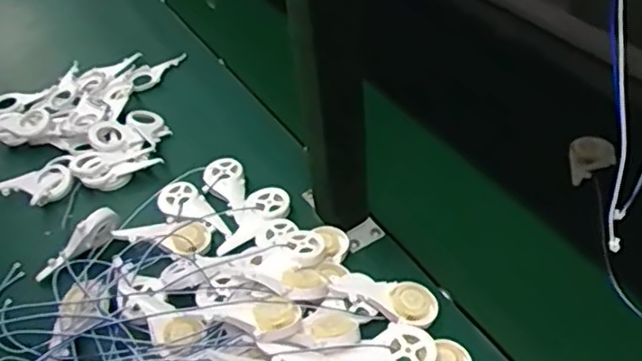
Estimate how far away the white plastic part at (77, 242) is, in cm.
61.5
